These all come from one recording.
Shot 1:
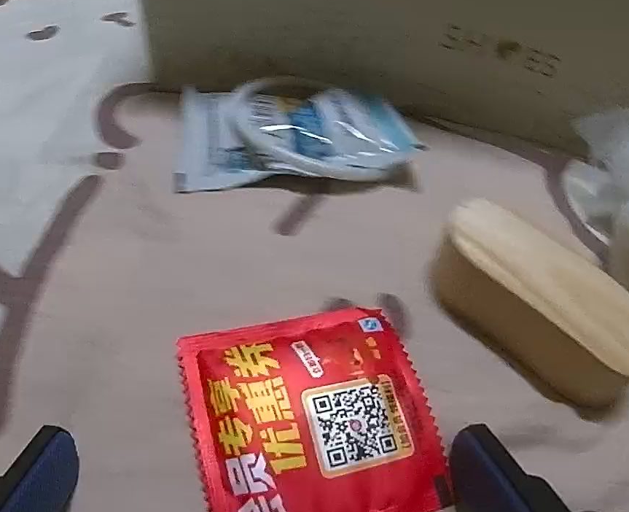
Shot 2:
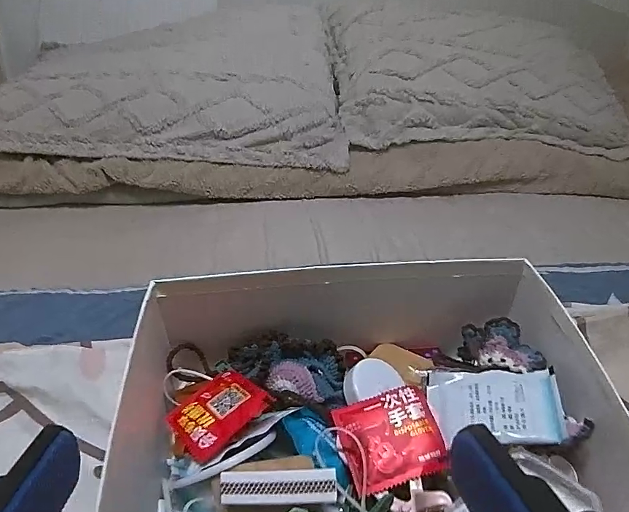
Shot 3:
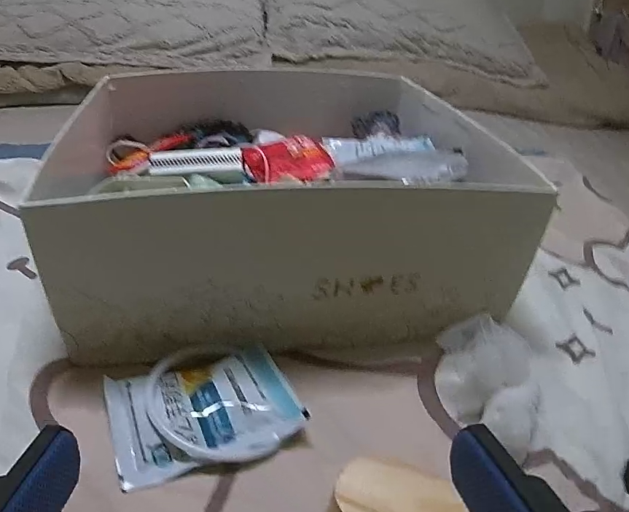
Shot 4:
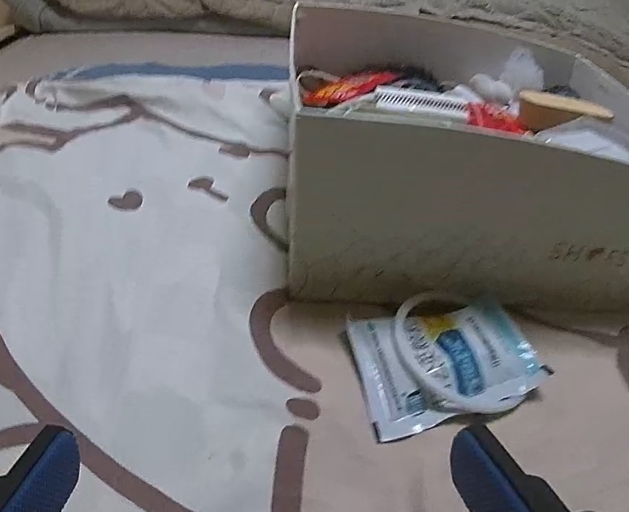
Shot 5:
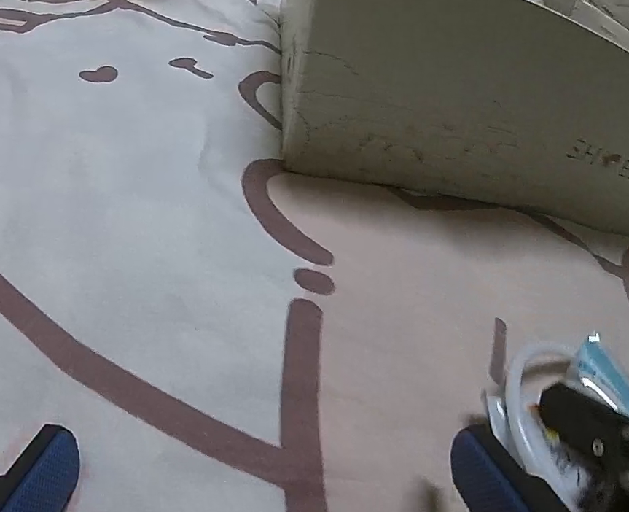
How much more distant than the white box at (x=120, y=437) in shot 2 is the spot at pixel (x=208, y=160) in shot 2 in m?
roughly 0.452 meters
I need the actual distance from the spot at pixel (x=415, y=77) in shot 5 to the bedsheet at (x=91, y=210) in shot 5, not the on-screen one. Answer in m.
roughly 0.147 meters
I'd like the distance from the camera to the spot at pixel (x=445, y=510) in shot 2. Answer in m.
roughly 0.208 meters
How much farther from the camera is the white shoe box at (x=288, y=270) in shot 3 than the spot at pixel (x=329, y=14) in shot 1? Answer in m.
0.044 meters
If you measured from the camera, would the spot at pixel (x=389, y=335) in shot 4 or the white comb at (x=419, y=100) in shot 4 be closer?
the spot at pixel (x=389, y=335) in shot 4
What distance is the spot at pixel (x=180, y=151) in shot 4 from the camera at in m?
roughly 0.357 meters
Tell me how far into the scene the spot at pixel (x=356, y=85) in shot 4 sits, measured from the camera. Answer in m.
roughly 0.338 meters
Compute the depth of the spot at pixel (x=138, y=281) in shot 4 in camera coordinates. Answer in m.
roughly 0.243 meters
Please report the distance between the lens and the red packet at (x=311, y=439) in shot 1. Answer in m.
roughly 0.106 meters
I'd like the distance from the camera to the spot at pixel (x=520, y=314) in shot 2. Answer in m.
roughly 0.347 meters
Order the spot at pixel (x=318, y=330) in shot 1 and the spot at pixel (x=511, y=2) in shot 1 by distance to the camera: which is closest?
the spot at pixel (x=318, y=330) in shot 1
